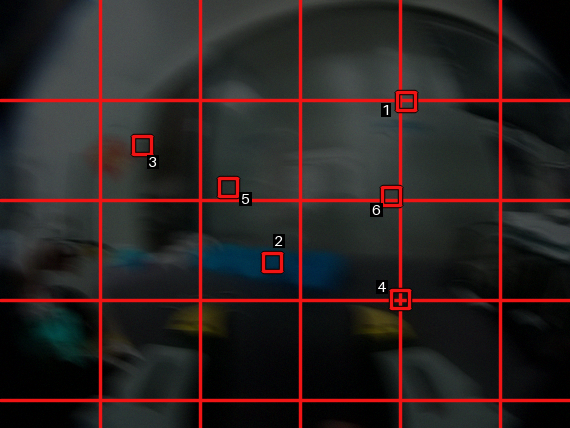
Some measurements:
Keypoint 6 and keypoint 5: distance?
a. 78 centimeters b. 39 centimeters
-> a.
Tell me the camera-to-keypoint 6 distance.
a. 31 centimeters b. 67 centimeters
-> b.
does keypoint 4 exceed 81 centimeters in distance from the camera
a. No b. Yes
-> a.
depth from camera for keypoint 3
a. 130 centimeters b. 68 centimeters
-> a.
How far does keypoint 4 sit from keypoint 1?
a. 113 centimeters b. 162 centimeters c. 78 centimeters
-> c.
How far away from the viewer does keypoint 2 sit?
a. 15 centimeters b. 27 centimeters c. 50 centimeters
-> c.
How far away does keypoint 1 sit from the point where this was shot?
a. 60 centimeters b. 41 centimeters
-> a.
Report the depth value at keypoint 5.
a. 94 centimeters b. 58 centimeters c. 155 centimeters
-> a.
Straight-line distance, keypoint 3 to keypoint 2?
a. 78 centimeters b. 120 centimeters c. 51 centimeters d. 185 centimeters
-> d.
